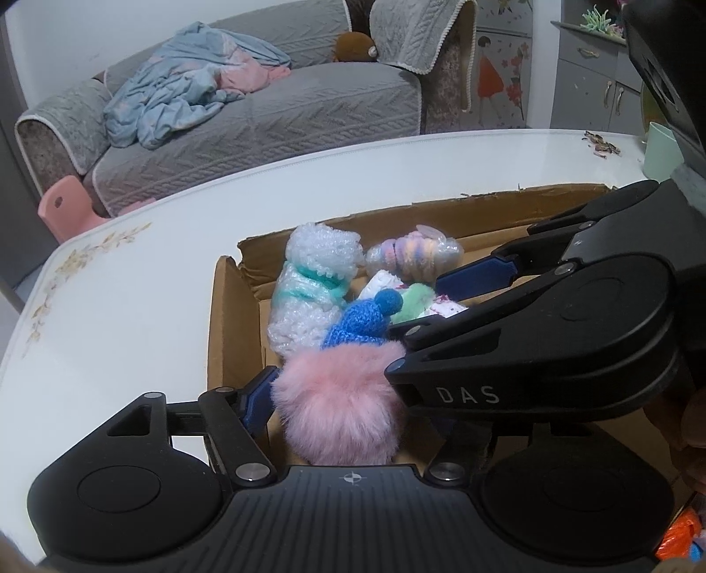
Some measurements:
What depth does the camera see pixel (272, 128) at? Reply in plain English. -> Looking through the camera, pixel (272, 128) is about 90.5 cm away.
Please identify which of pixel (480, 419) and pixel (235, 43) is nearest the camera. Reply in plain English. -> Of pixel (480, 419) and pixel (235, 43), the shallower in depth is pixel (480, 419).
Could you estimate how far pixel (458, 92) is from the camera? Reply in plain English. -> The depth of pixel (458, 92) is 100.1 cm.
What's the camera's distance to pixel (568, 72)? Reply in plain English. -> The range from the camera to pixel (568, 72) is 94.0 cm.
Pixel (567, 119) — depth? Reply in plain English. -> From the viewpoint of this photo, pixel (567, 119) is 108.9 cm away.
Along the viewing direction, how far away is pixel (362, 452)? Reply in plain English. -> In this image, the depth of pixel (362, 452) is roughly 12.3 cm.
